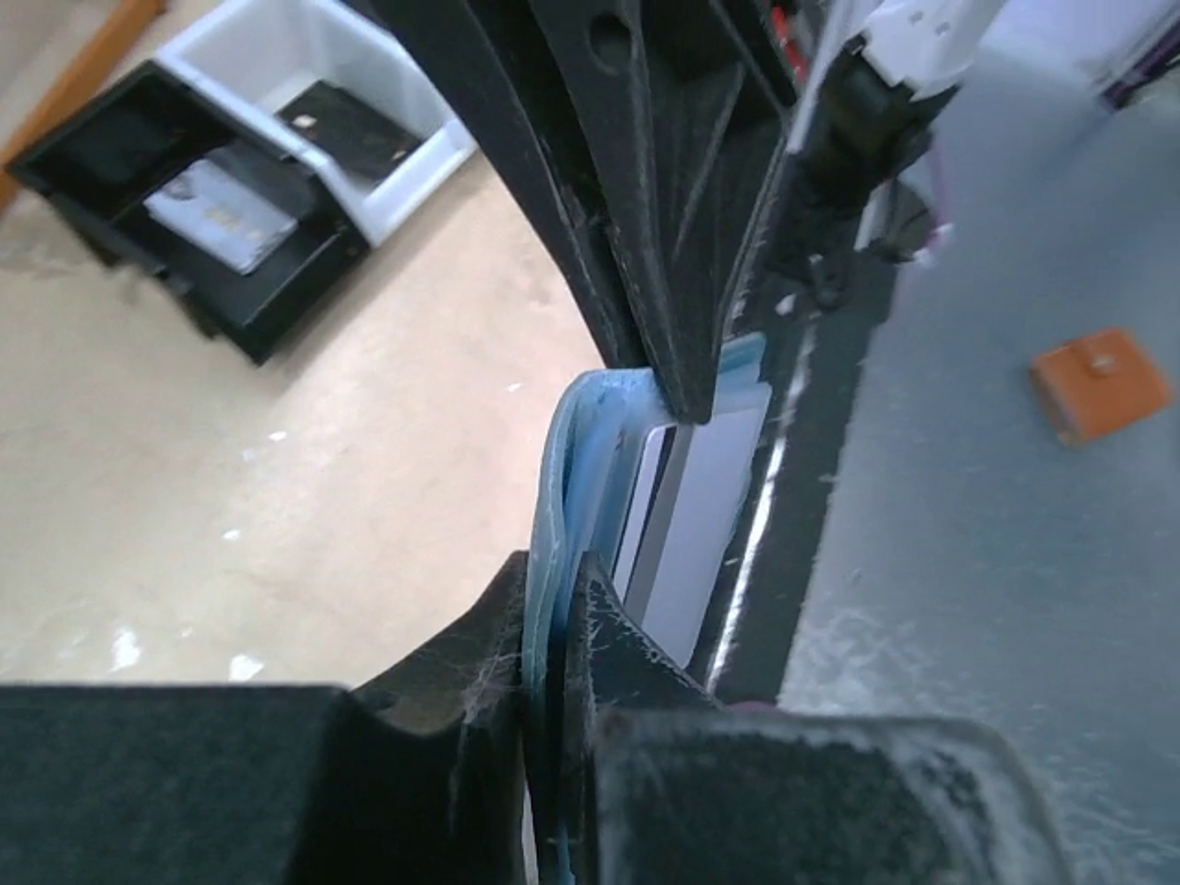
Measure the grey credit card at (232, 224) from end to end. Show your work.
Real span ≈ 9.3 cm
Edges: (170, 181), (271, 251)
Span in the image = √((271 − 170)² + (251 − 181)²) = 123 px
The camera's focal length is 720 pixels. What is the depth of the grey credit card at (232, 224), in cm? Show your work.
Distance = focal length × real span / span in the image = 720 × 9.3 / 123 = 54.4 cm
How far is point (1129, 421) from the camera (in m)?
0.575
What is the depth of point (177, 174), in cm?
52.6
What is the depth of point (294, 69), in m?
0.568
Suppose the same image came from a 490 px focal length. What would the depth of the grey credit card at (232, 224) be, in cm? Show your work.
Distance = focal length × real span / span in the image = 490 × 9.3 / 123 = 37.0 cm
